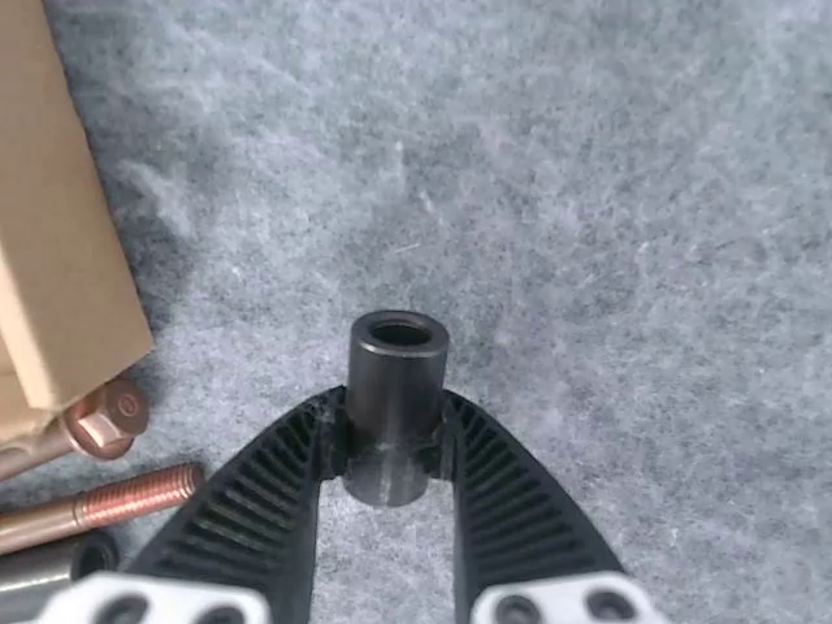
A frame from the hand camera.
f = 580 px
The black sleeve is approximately 1.9 cm in width.
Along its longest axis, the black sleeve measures 3.9 cm.
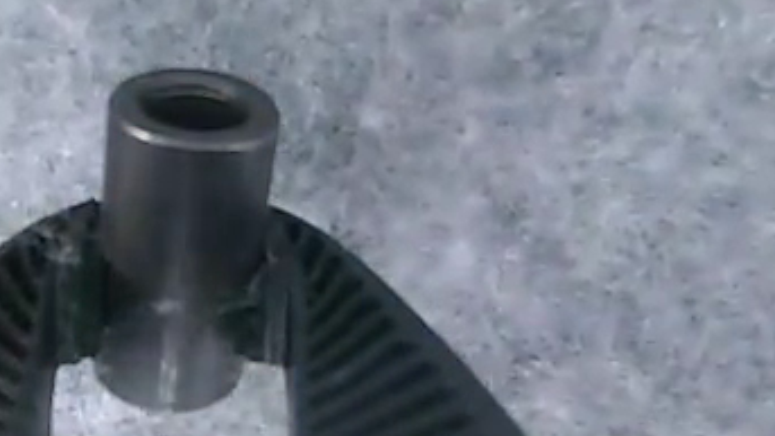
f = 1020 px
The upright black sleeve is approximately 1.9 cm in width.
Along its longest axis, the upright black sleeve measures 3.9 cm.
